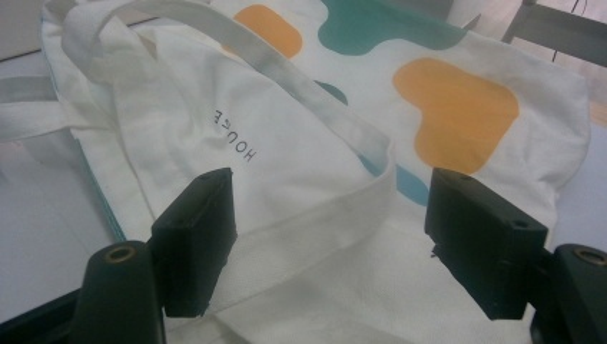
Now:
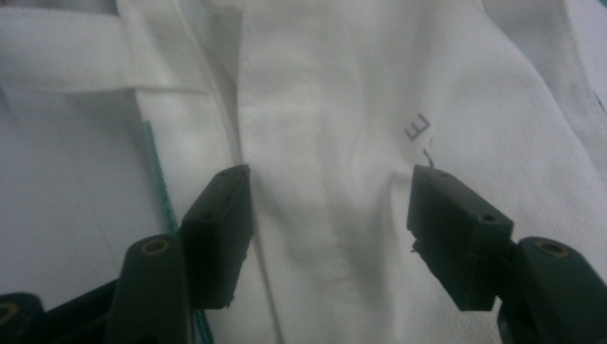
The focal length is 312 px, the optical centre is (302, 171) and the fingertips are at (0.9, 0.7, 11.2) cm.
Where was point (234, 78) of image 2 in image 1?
[115, 115]
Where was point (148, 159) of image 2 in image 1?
[88, 180]
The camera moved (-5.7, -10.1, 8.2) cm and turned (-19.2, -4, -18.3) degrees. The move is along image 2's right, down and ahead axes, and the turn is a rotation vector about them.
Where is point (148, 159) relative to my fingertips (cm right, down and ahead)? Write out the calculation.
Match in image 1: (88, 180)
Lens distortion: small
With the camera's turn undone = (88, 180) rotated by (19.2, 4, 18.3) degrees = (127, 7)
Parallax in y = 7 − 159 = -152 px
Pixels from centre = 7 − 171 = -164 px
Depth = (focal length × move down − pixels from centre × move ahead) ÷ parallax = (312 × (-10.1) − (-164) × 8.2) ÷ (-152) = (-3151.2 − (-1344.8)) ÷ (-152) = -1806.4 ÷ (-152) = 11.9 cm
Right of the camera = (x − centre x) × depth ÷ focal length = (148 − 302) × 11.9 ÷ 312 = -5.9 cm
Down from the camera = (y − centre y) × depth ÷ focal length = (159 − 171) × 11.9 ÷ 312 = -0.5 cm
From the fingertips = (right, down, depth) − fingertips = (-5.9, -0.5, 11.9) − (0.9, 0.7, 11.2) = (-6.8, -1.2, 0.7) cm
Between the fingers? no
